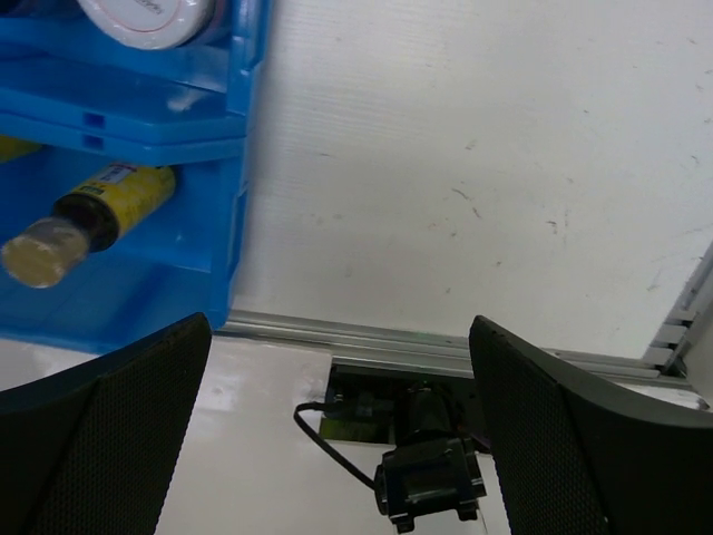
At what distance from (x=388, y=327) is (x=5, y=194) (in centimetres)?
34.2

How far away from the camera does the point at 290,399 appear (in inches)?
18.03

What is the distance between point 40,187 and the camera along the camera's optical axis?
34.6cm

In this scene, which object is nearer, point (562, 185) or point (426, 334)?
point (562, 185)

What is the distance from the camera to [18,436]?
0.214 feet

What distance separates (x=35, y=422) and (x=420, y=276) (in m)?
0.343

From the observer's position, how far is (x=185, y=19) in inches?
8.26

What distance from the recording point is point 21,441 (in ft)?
0.216

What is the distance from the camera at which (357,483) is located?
1.734ft

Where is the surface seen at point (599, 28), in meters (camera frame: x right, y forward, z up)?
(0.168, 0.297, 0.169)

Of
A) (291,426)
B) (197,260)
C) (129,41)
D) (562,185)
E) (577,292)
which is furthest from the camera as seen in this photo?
(291,426)

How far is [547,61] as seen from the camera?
0.307m

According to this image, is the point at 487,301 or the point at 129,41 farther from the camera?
the point at 487,301

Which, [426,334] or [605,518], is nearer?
[605,518]

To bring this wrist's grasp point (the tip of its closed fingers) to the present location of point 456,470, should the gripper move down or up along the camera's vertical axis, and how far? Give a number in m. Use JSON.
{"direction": "down", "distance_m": 0.132}

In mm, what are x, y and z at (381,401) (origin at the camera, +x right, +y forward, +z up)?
(26, 465, -136)

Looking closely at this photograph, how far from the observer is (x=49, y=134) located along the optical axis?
221 millimetres

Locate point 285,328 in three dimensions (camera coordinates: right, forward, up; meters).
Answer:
(-0.068, 0.421, -0.052)

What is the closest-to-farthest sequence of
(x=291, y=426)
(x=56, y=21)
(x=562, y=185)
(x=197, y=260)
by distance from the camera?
(x=56, y=21), (x=562, y=185), (x=197, y=260), (x=291, y=426)

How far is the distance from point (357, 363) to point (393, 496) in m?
0.139

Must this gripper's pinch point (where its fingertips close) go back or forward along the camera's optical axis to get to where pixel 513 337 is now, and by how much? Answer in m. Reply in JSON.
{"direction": "back", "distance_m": 0.029}

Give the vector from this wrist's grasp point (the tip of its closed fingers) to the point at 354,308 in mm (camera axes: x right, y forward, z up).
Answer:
(4, 260, -15)

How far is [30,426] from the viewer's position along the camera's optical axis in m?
0.068

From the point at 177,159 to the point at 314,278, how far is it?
17.7 centimetres

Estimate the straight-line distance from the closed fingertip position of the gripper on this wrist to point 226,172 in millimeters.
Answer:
180

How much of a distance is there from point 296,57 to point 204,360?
0.242m

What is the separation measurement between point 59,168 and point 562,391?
388 mm
